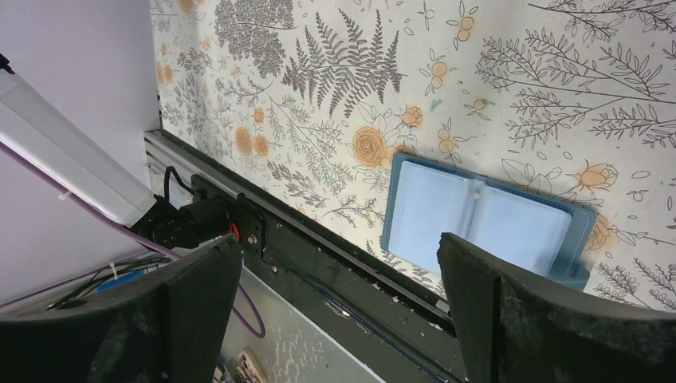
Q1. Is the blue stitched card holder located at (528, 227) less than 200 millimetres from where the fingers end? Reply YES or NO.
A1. YES.

